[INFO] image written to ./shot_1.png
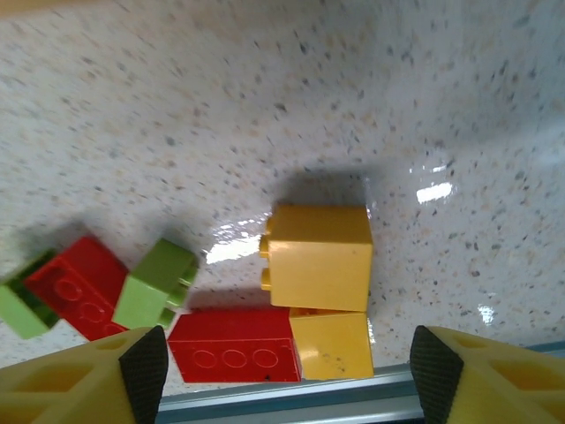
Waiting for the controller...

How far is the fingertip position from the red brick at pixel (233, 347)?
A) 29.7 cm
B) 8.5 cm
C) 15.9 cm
B) 8.5 cm
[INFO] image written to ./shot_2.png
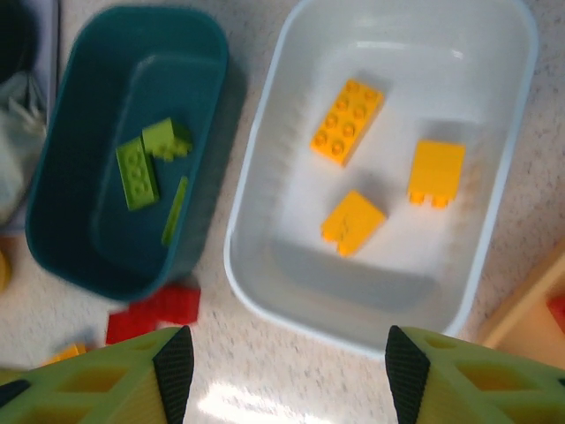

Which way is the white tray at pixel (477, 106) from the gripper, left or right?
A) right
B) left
A) right
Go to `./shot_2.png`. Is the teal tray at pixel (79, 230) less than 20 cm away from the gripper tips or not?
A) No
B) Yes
A) No
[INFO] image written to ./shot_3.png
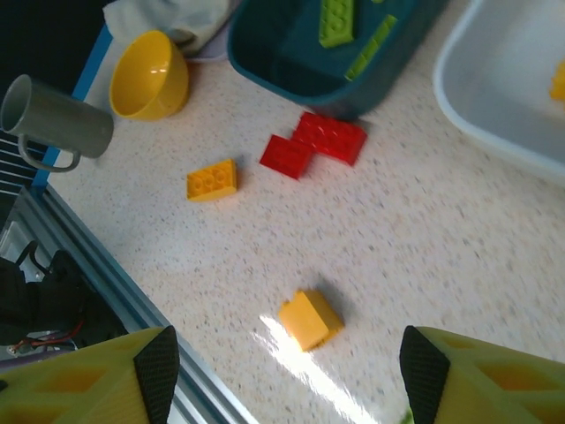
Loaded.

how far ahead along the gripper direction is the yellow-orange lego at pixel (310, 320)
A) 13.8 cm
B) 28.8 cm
A) 13.8 cm
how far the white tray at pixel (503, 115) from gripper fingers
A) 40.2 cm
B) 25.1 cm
B) 25.1 cm
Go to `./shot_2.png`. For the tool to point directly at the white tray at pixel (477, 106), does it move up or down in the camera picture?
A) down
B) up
B) up
